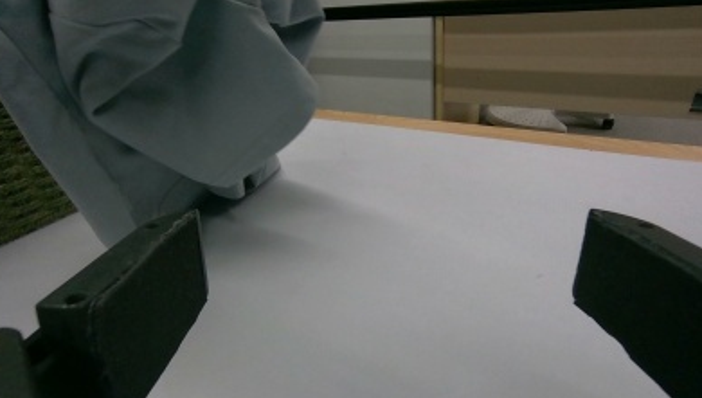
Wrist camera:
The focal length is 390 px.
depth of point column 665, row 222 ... 28.6 cm
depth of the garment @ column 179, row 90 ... 24.1 cm
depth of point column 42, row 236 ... 36.1 cm
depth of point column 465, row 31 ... 140.4 cm
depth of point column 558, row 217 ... 30.6 cm
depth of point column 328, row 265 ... 28.3 cm
